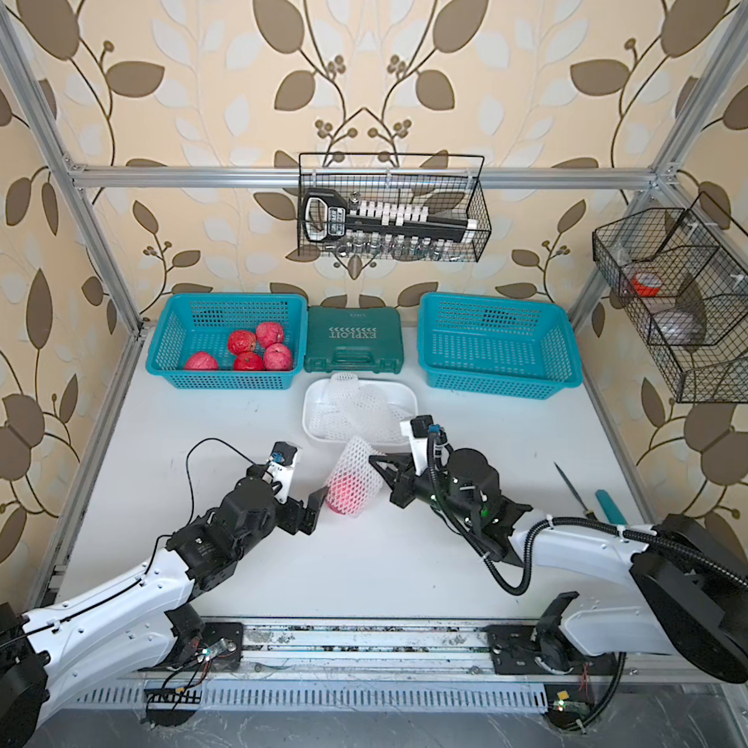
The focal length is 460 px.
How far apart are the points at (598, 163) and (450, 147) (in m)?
0.308
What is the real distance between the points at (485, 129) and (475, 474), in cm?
65.6
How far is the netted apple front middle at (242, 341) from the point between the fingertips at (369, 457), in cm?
47.0
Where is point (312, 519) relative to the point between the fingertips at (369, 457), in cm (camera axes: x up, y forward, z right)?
-8.2, -8.8, -10.0
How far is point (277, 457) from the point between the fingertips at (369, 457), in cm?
19.7
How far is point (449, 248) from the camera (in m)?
0.887
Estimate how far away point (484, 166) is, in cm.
89.2
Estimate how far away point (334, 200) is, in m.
0.820
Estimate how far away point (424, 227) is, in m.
0.835
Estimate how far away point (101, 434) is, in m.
1.072
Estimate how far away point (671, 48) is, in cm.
77.9
